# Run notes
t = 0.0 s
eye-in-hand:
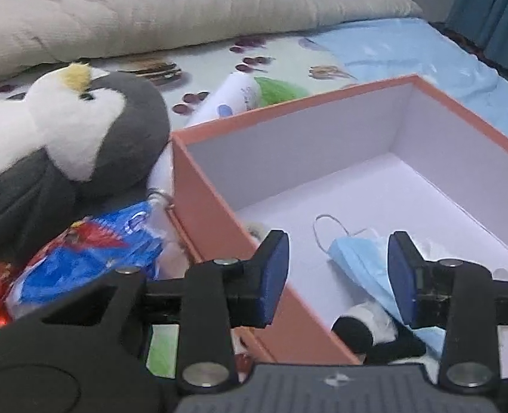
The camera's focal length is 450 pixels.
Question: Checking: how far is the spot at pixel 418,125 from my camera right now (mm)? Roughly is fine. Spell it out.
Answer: Five hundred seven millimetres.

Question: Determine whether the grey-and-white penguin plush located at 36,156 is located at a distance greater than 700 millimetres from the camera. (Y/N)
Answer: N.

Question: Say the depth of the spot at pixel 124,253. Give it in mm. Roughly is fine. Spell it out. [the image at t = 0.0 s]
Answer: Three hundred forty-four millimetres.

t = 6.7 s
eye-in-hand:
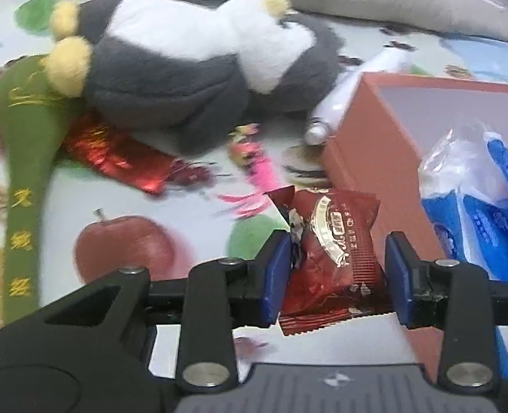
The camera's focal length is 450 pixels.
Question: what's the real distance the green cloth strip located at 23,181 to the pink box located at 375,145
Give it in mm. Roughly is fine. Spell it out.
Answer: Three hundred eight millimetres.

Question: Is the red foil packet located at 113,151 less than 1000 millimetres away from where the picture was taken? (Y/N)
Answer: Y.

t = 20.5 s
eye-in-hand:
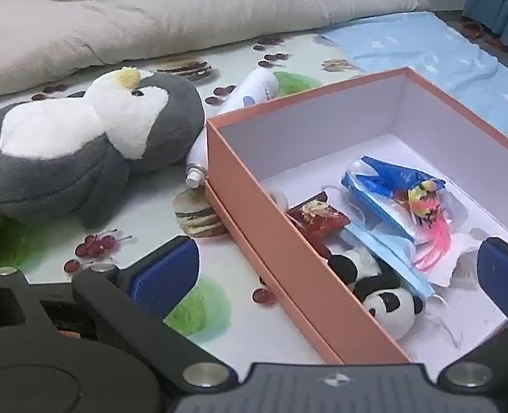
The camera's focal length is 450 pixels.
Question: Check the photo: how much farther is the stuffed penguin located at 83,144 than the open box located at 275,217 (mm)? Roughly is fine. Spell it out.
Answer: Eighty millimetres.

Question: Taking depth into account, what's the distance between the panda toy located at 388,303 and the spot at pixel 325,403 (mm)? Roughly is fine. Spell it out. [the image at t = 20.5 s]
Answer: Three hundred fifty-three millimetres.

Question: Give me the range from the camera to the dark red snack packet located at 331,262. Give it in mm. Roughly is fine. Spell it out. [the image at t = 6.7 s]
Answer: One hundred fifty millimetres.

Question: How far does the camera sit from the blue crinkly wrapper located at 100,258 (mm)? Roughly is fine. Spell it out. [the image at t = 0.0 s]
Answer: Three hundred forty-eight millimetres.

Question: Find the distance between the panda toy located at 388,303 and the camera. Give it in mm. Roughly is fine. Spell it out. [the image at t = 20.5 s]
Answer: Three hundred eighty-eight millimetres.

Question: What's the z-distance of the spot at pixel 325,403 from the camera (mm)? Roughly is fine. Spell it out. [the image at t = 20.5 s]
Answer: Fifty-nine millimetres.

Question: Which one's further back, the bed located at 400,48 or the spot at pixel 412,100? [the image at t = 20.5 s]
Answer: The bed located at 400,48.

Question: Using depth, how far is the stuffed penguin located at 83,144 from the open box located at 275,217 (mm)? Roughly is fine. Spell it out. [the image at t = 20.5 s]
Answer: Two hundred thirty-seven millimetres.

